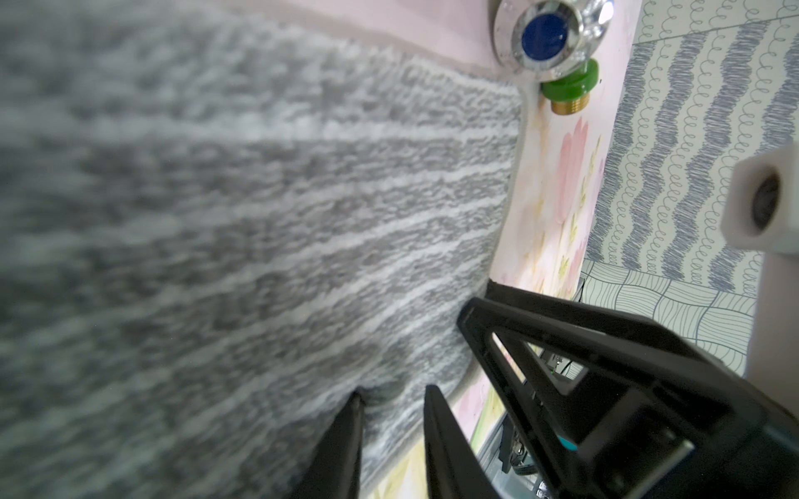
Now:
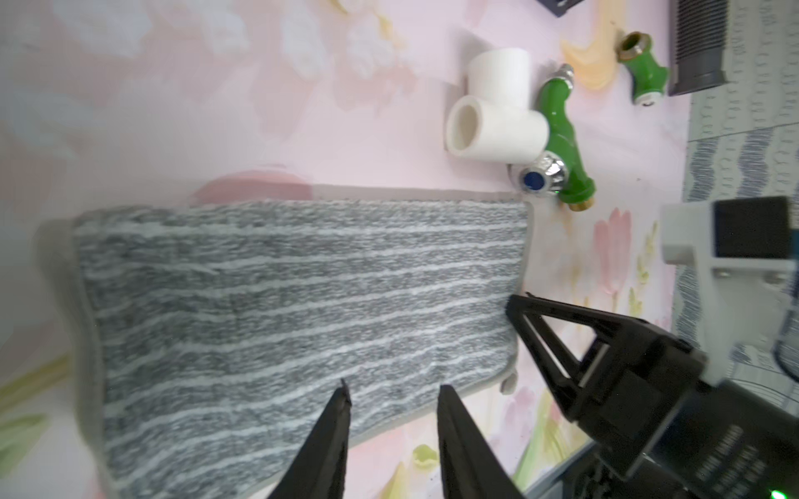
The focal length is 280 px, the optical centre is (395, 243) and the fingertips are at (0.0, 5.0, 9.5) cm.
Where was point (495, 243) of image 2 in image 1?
[474, 168]
